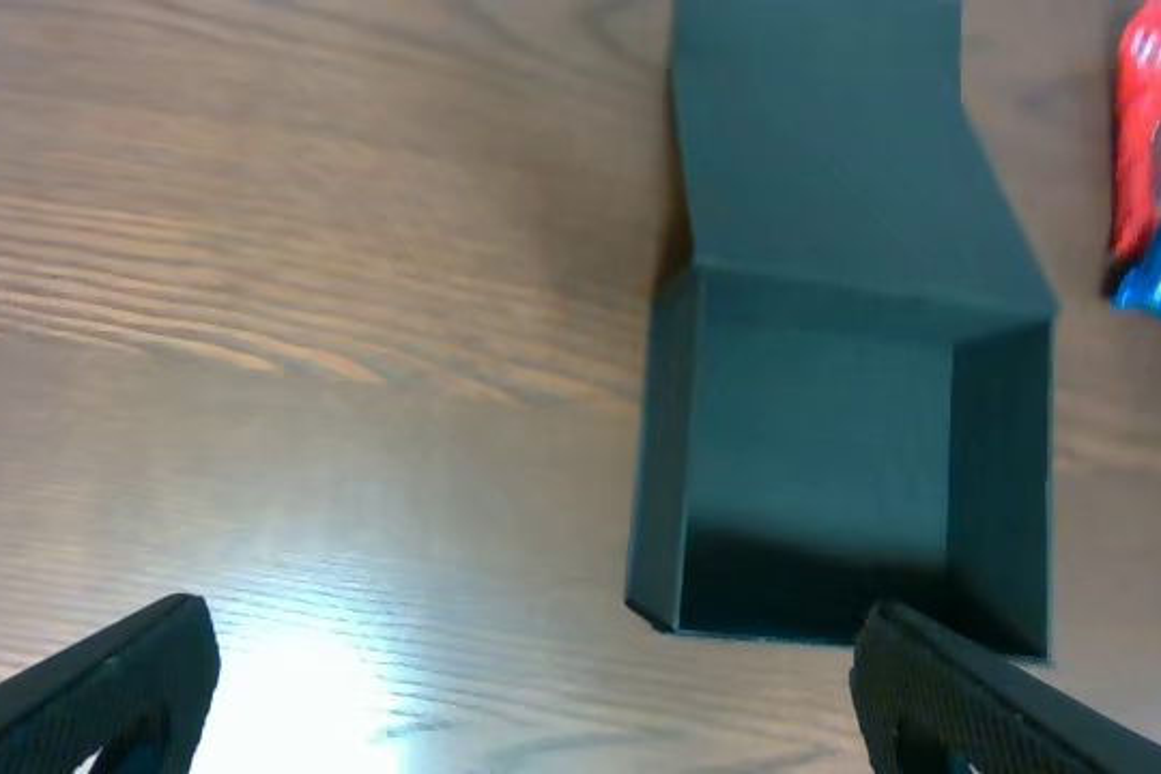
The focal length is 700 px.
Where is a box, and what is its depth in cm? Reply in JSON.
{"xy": [841, 493], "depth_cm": 42.1}
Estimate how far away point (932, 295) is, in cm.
35.9
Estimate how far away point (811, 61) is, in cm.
45.0
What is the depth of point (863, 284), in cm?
35.7
